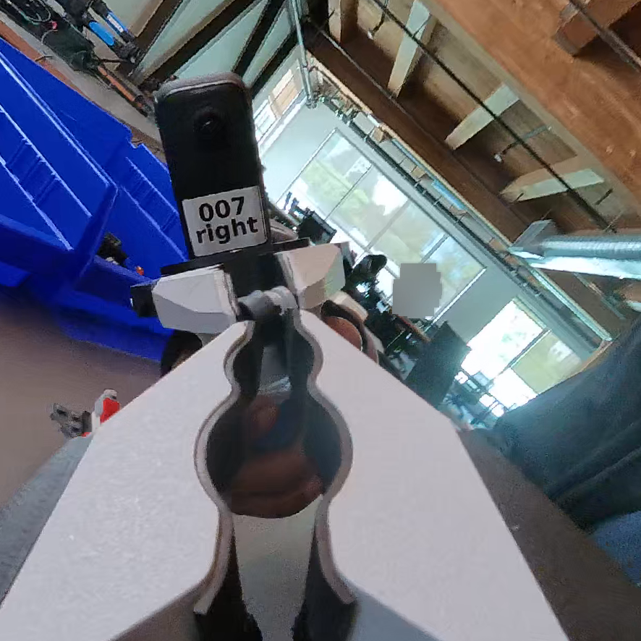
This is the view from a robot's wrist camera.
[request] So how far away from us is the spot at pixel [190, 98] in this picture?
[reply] 27.4 centimetres
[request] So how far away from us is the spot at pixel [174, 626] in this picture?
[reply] 6.3 centimetres
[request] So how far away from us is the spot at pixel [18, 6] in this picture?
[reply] 212.1 centimetres
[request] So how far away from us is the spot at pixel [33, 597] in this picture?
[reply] 6.3 centimetres
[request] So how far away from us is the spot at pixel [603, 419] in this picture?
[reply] 39.6 centimetres
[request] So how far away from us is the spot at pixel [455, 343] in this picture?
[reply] 304.3 centimetres
